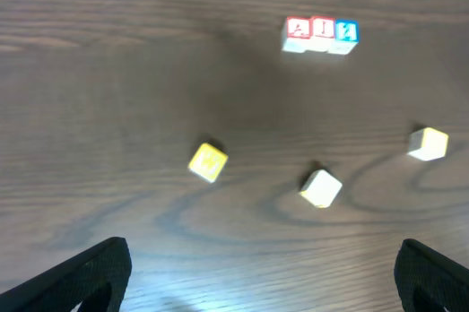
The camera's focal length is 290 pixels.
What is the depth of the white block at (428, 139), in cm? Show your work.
Actual size: about 4.2 cm
Opposite edges: (424, 160), (431, 128)
Size in the image = sqrt((431 - 424)^2 + (160 - 128)^2) = 33 px
Depth = focal length * actual size / size in the image = 290 * 4.2 / 33 = 36.9 cm
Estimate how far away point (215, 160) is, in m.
0.306
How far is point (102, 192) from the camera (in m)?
0.311
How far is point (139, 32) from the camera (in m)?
0.353
